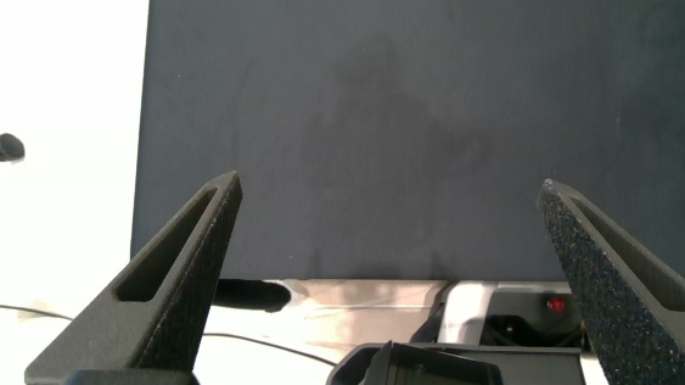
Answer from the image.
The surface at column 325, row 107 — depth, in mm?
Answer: 373 mm
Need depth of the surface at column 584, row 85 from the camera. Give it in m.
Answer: 0.353 m
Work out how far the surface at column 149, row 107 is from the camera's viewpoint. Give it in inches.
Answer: 15.2 in
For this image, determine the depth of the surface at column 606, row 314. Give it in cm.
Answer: 8.7 cm
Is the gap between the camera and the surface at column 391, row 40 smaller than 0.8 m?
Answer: Yes
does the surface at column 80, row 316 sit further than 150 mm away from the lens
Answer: No
